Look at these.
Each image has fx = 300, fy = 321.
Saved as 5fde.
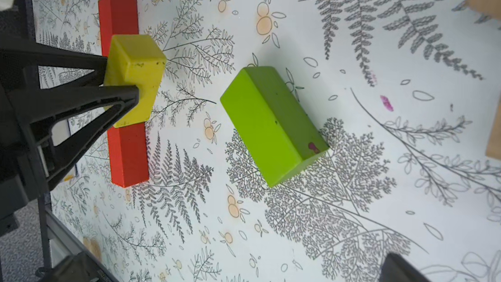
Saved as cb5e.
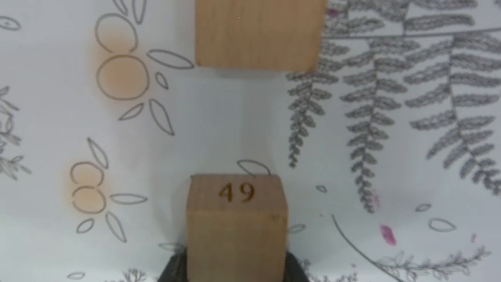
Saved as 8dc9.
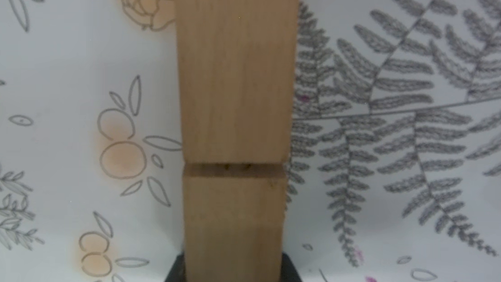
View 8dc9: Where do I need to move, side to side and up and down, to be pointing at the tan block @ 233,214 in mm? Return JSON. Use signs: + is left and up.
{"left_mm": -1, "up_mm": 31}
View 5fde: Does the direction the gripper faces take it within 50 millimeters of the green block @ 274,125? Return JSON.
{"answer": true}
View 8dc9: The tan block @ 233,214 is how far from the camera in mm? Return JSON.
{"answer_mm": 74}
